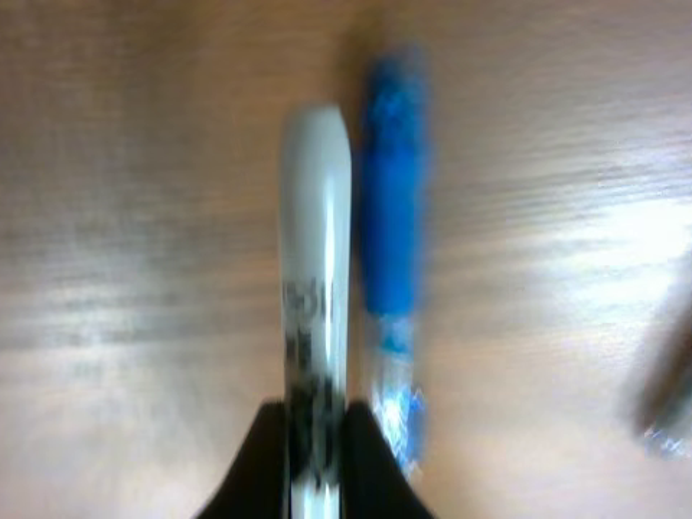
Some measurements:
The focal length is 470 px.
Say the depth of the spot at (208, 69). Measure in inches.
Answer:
Close to 3.8 inches.
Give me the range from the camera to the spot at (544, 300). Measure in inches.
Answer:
About 5.5 inches.
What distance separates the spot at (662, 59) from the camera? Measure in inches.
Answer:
4.2 inches or so.
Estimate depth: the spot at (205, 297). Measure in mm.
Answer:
It's about 127 millimetres away.
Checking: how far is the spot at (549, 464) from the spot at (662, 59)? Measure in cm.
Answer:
Just about 14.8 centimetres.
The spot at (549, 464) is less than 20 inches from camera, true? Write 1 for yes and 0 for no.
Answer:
1
